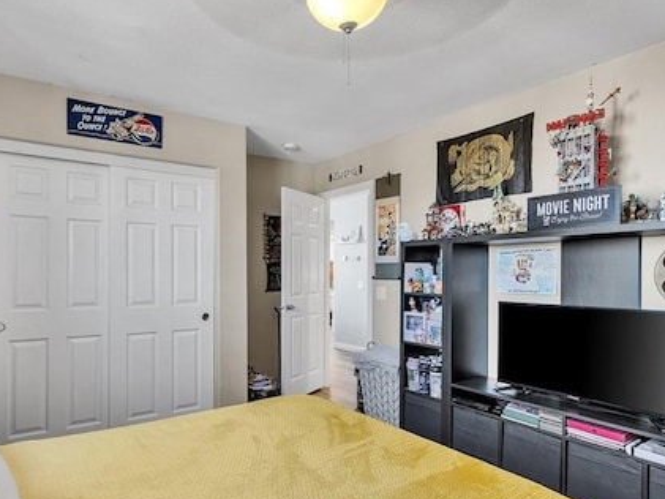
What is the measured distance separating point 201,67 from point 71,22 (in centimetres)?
73

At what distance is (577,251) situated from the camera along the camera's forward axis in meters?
2.90

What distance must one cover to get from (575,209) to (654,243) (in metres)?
0.43

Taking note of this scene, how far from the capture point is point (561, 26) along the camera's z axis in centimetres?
246

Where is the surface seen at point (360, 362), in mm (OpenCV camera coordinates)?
(233, 986, 3974)

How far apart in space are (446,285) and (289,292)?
1.68 m

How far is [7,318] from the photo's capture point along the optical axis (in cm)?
279

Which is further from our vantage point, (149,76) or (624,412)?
(149,76)

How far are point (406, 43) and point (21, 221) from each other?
8.57ft

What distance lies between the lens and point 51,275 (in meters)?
2.97

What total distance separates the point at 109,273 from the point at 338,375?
3280mm

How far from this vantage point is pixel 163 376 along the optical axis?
11.2ft

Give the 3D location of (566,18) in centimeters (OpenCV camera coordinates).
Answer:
(111, -110, 239)

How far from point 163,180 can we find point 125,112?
0.55 meters

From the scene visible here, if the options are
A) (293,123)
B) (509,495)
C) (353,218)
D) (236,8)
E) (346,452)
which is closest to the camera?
(509,495)

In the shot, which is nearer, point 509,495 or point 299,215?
point 509,495

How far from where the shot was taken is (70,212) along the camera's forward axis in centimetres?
308

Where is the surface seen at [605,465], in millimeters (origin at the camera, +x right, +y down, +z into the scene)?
(1345, 1077, 2351)

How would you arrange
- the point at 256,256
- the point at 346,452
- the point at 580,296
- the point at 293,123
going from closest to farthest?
the point at 346,452 → the point at 580,296 → the point at 293,123 → the point at 256,256

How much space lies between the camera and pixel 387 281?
4.24 meters

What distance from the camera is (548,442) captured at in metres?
2.58

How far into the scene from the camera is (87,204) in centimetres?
315
